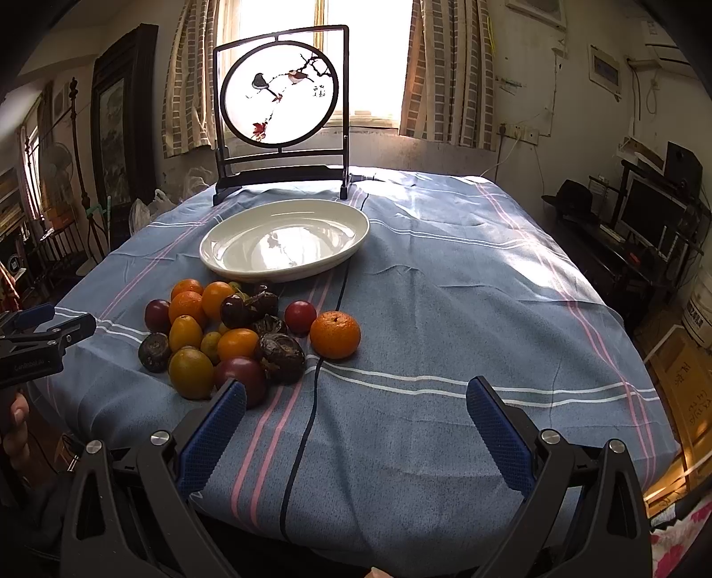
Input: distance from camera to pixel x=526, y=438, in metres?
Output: It's 0.065 metres away.
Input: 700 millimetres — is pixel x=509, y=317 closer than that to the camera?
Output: Yes.
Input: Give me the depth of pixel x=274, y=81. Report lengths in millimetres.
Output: Estimated at 483 millimetres.
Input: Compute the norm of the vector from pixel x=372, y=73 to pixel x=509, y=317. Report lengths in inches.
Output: approx 51.8 inches
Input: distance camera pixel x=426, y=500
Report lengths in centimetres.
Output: It's roughly 13.2 centimetres from the lens.
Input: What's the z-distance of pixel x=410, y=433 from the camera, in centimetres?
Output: It's 17.3 centimetres away.
